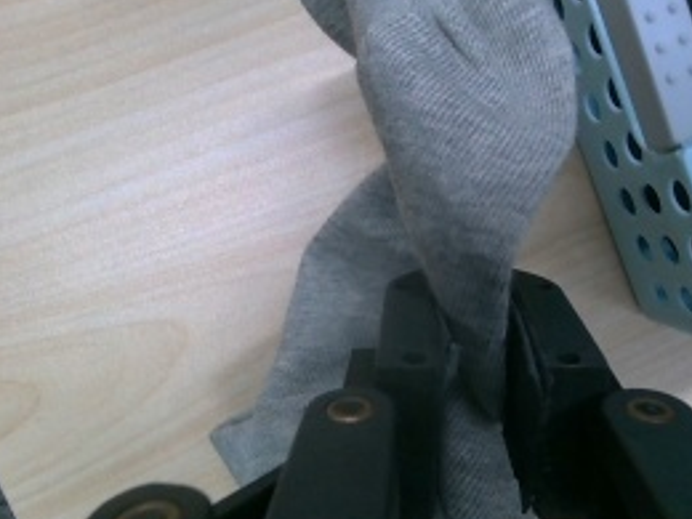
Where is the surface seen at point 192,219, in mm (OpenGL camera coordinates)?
(-47, 12, -187)

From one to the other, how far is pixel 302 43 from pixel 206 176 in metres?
0.051

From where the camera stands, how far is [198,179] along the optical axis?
0.186 metres

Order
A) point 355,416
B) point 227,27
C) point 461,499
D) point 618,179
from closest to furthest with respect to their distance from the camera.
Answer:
point 355,416
point 461,499
point 618,179
point 227,27

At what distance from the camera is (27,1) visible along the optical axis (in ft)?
0.603

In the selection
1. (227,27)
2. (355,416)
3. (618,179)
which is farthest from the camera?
(227,27)

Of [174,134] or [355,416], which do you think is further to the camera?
[174,134]

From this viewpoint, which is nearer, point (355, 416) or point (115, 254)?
point (355, 416)

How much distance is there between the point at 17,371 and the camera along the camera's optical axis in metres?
0.189

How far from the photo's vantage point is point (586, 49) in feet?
0.478

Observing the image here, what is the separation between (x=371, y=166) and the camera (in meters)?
0.186

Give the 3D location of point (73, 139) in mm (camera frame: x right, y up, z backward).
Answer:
(-81, 36, -186)

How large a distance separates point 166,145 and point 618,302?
0.155 meters

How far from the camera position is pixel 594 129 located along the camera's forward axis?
159 mm

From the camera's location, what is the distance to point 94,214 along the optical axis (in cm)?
18.7

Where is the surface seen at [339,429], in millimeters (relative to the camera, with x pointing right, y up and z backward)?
(-1, -20, -68)

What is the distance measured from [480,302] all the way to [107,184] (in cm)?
13.8

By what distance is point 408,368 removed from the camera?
0.077 meters

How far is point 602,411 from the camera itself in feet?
0.225

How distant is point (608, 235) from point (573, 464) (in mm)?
129

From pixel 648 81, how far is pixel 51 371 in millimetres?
184

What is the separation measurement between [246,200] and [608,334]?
128 millimetres
